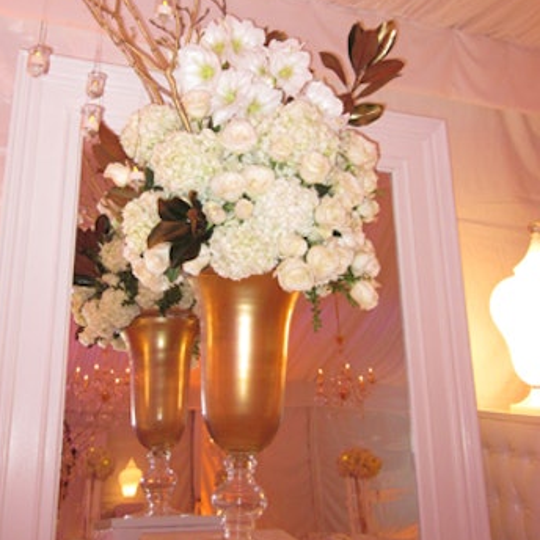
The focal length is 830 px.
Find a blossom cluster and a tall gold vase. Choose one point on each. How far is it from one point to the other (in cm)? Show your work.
Blossom cluster: at (253, 170), depth ≈ 159.7 cm
Tall gold vase: at (240, 402), depth ≈ 160.2 cm
Gap across the image ≈ 45.0 cm
Depth gap = 160.2 − 159.7 = 0.5 cm
Straight-line distance = √(gap across the image² + depth gap²) = √(45.0² + 0.5²) = 45.0 cm
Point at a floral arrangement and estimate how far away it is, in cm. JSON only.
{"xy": [217, 118], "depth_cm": 168.7}
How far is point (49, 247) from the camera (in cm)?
214.4
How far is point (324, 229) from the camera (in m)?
1.615
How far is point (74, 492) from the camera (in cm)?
198.9
